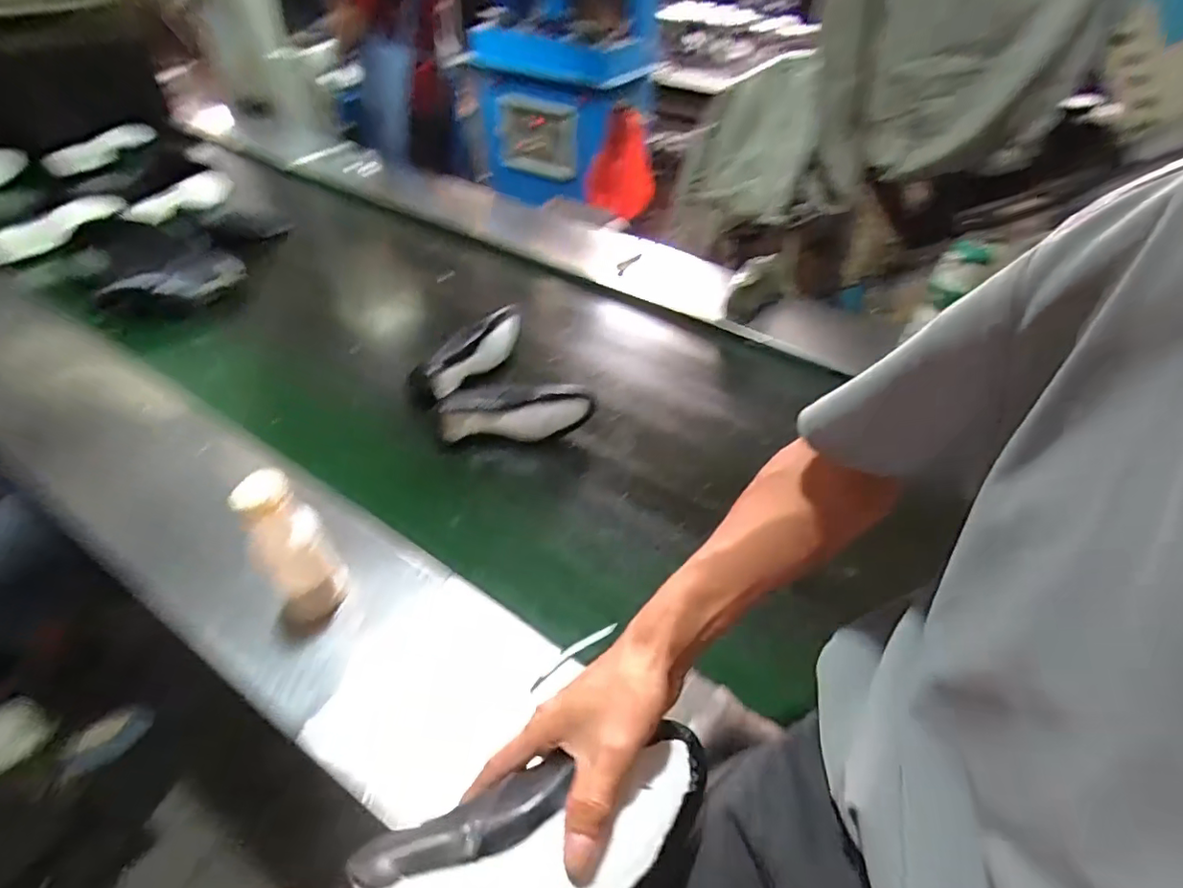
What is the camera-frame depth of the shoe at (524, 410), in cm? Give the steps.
Edge pixels: (436, 415), (594, 412)
True span across the line of sight ≈ 25.7 cm
Apparent span = √((594 − 436)² + (415 − 412)²) = 158 px
Focal length ≈ 570 px
Depth = focal length × true span / apparent span = 570 × 25.7 / 158 = 92.7 cm
